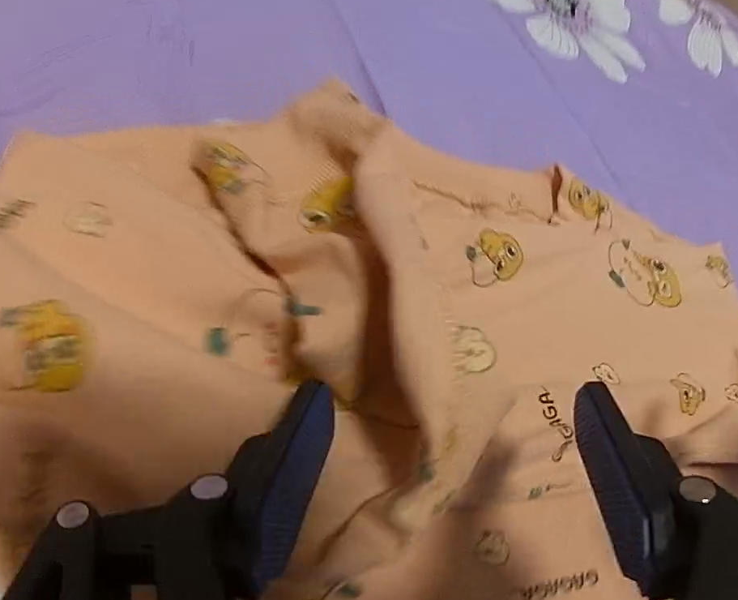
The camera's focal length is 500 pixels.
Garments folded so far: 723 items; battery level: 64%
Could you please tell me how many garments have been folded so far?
723 items
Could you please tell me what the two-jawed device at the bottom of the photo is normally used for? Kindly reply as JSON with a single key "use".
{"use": "gripping and moving objects"}
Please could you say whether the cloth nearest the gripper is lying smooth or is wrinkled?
The cloth is wrinkled, with a raised fold near its middle.
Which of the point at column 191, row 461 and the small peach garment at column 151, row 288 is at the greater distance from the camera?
the small peach garment at column 151, row 288
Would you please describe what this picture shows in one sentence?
A black and dark blue gripper is positioned over a rumpled peach garment printed with cartoon ducks, which lies on a purple sheet with white flowers.
